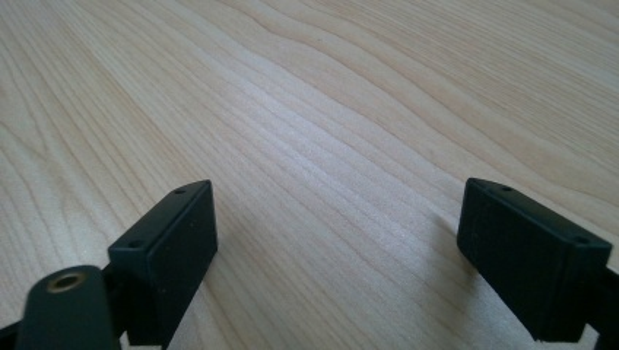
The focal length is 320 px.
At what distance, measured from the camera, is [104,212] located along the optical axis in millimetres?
107

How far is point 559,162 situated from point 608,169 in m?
0.016

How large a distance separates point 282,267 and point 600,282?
2.90 inches

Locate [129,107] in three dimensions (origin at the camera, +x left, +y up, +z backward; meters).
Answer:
(0.074, 0.028, -0.130)

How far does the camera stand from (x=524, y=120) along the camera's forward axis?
0.126 m

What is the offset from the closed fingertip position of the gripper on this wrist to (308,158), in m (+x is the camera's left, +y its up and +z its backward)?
(0.009, 0.013, -0.005)

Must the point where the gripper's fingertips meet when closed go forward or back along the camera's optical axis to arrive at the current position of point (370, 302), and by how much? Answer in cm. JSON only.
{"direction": "back", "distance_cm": 1.9}

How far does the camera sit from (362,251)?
0.101 metres

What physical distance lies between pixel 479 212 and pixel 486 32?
116mm

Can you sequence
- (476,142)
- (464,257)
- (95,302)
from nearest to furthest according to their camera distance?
(95,302)
(464,257)
(476,142)

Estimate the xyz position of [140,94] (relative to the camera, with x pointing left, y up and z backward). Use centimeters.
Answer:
(7.1, 3.4, -13.4)

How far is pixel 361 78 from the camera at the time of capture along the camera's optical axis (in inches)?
5.41

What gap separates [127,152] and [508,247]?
4.91 inches

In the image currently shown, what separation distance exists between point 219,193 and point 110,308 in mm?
62

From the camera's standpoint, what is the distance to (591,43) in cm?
14.8

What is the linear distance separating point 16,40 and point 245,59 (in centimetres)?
11.1

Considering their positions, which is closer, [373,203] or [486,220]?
[486,220]

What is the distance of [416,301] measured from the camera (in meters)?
0.093

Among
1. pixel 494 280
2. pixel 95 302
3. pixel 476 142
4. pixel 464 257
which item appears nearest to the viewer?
pixel 95 302

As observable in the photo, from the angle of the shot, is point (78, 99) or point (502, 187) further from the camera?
point (78, 99)

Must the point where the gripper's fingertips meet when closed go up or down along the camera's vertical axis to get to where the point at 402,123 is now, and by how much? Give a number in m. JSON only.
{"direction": "up", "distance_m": 0.027}

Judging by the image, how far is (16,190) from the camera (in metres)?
0.111

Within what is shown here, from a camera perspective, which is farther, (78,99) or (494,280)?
(78,99)

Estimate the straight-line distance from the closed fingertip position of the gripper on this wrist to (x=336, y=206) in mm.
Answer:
6

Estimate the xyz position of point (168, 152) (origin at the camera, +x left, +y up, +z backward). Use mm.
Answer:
(53, 8, -119)

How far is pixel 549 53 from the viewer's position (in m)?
0.145

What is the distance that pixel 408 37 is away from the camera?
150mm
